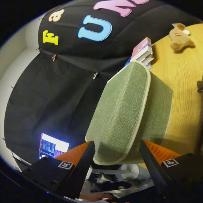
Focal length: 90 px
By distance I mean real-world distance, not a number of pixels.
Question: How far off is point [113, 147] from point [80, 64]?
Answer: Around 45.8 inches

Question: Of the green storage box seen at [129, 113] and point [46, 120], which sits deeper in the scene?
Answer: Point [46, 120]

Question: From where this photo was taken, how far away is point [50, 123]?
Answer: Around 37.3 inches

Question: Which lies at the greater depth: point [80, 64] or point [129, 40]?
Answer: Point [80, 64]

